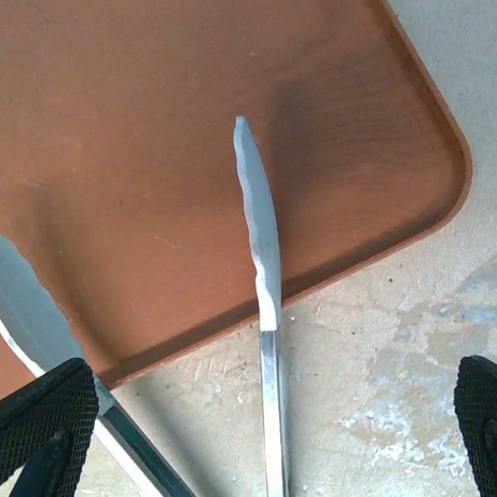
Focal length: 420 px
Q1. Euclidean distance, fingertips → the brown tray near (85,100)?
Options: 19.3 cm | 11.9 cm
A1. 19.3 cm

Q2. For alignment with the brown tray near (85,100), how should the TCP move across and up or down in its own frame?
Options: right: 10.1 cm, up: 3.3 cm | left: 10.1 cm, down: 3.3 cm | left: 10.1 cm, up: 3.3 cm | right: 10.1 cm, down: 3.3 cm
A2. left: 10.1 cm, up: 3.3 cm

